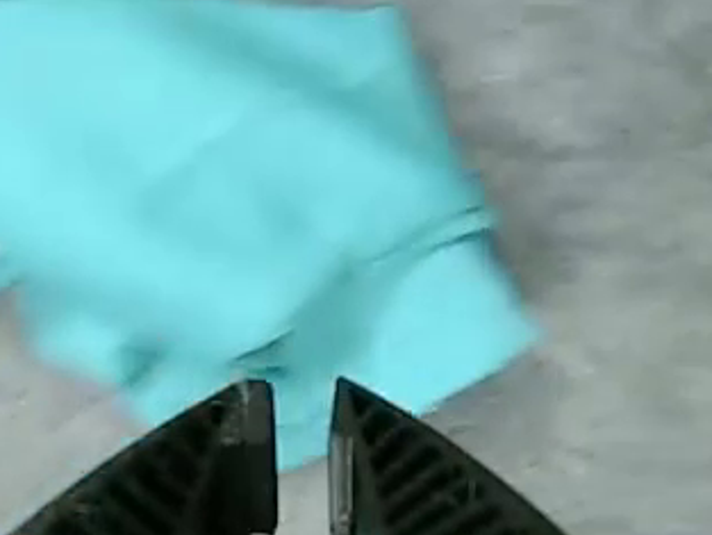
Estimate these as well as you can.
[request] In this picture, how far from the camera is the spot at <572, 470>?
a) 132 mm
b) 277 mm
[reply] b) 277 mm
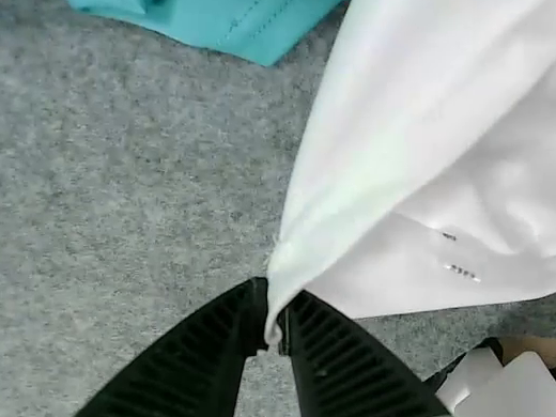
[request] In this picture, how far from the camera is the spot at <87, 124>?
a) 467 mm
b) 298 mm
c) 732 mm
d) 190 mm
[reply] d) 190 mm
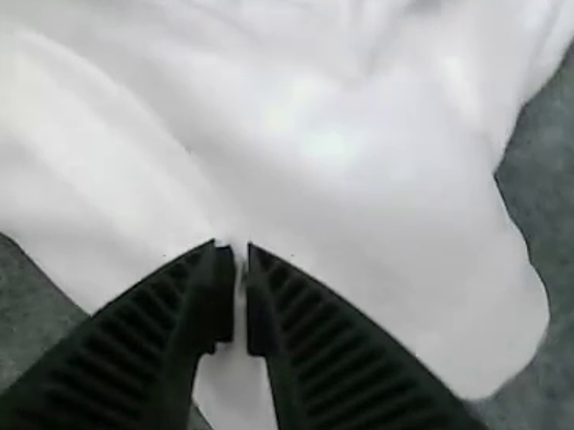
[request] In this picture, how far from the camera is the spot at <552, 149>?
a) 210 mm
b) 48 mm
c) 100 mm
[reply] a) 210 mm
